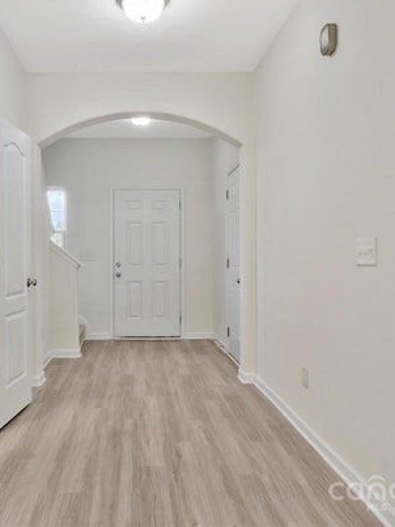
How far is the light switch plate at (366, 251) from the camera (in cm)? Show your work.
Endpoints: (366, 237), (366, 266)
Actual size ~ 13.9 cm
Size in pixels = 266 - 237 = 29 px
Focal length ~ 410 px
Distance from the camera = focal length * actual size / size in pixels = 410 * 13.9 / 29 = 196.5 cm
